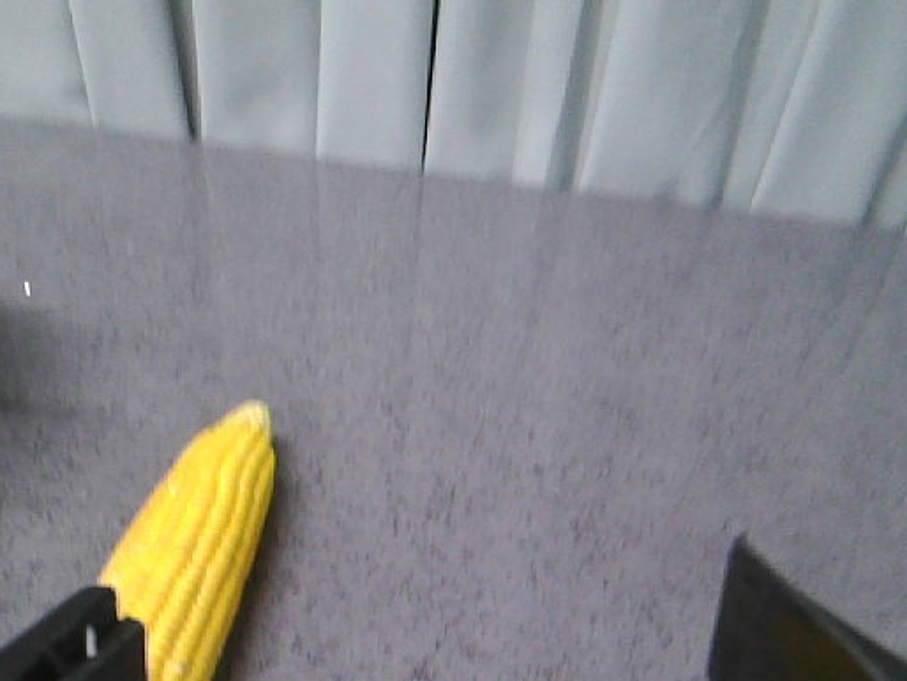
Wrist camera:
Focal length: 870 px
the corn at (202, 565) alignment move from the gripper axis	7.8cm left, 9.4cm down
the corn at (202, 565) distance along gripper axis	17.4cm
